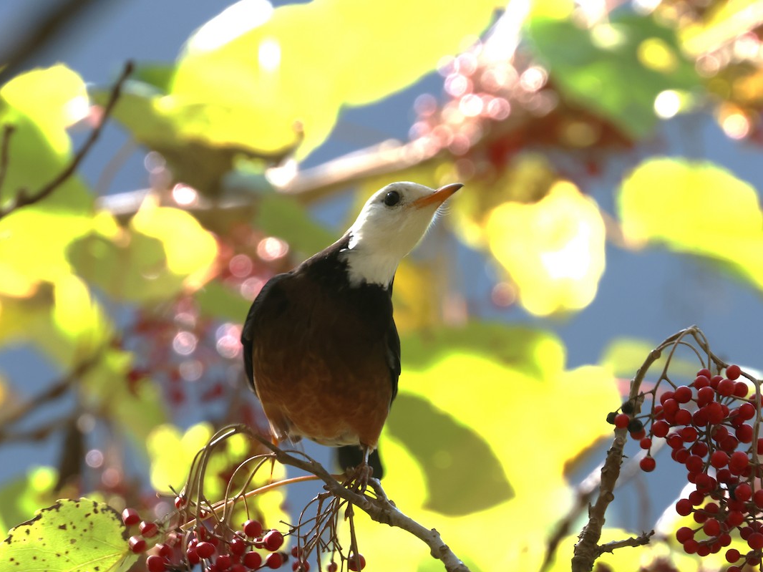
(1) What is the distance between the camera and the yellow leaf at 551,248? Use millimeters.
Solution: Maybe 951 millimeters.
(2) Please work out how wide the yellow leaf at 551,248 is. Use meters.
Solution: 0.076 meters, roughly.
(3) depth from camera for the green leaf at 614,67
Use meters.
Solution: It's about 0.784 meters away.
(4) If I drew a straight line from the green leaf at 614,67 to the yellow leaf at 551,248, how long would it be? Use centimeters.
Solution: 19.2 centimeters
